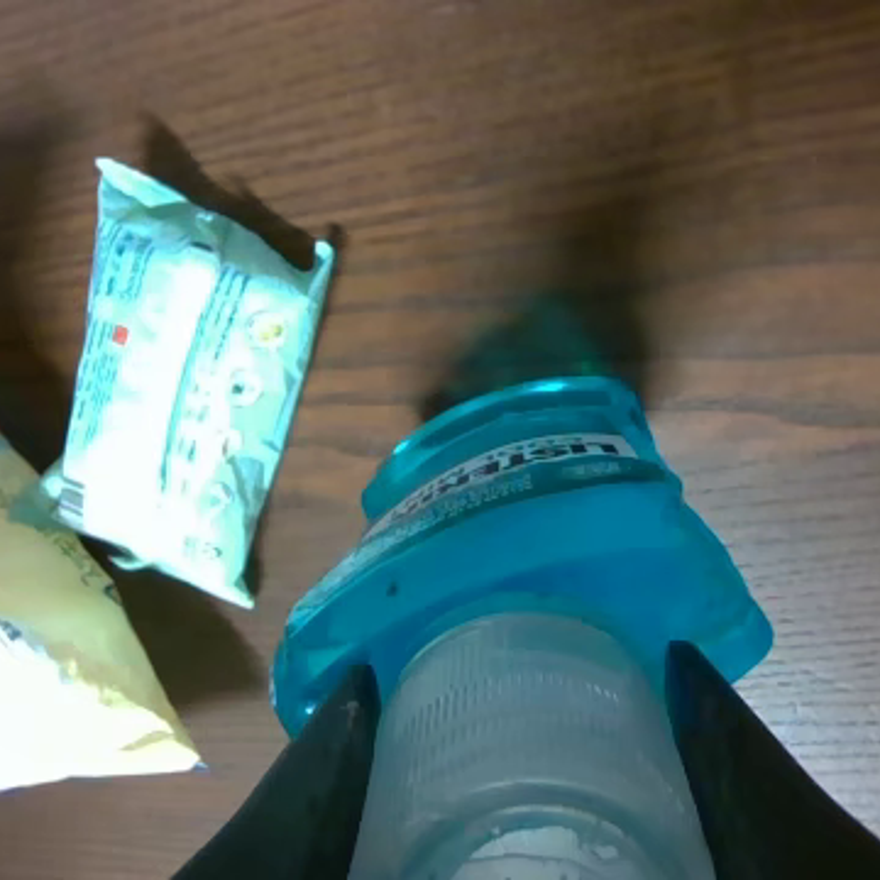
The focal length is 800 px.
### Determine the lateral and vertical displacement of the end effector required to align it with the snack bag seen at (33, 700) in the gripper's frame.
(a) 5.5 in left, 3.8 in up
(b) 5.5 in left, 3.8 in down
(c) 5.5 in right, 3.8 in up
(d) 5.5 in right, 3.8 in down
b

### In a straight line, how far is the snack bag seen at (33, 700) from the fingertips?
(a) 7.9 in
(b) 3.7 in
a

